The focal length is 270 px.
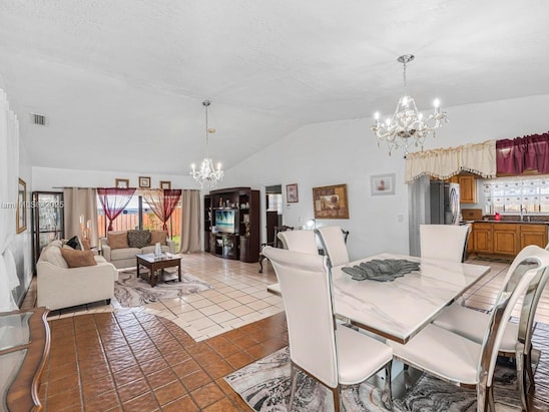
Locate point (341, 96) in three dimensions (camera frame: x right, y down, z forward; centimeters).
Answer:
(90, -150, 375)

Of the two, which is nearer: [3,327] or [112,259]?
[3,327]

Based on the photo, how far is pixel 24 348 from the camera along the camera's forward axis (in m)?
1.10

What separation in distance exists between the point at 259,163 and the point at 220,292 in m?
3.66

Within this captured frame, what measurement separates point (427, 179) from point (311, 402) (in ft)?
13.0

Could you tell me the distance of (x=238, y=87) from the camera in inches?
134

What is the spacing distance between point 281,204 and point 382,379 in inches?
201

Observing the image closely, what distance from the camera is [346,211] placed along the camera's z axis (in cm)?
519

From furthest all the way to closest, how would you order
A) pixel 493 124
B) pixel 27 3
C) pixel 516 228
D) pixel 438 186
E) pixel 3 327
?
1. pixel 516 228
2. pixel 438 186
3. pixel 493 124
4. pixel 27 3
5. pixel 3 327

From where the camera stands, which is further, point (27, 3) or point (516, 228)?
point (516, 228)

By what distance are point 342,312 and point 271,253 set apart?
0.51 meters

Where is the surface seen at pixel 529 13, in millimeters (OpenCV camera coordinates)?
(1711, -1300, 1932)

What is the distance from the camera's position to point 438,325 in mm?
2087

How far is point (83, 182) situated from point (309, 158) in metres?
5.38

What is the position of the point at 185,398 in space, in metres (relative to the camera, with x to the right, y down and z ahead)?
(-0.63, 1.35, 1.85)

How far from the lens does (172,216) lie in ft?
25.1

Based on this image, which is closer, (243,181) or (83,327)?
(83,327)

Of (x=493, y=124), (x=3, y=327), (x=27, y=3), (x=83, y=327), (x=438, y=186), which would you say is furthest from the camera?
(x=438, y=186)

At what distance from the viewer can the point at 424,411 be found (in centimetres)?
180

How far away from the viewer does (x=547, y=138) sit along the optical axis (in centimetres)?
328

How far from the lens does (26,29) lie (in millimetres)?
1927

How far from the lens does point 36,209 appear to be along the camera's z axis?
525cm

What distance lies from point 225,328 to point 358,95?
11.1ft
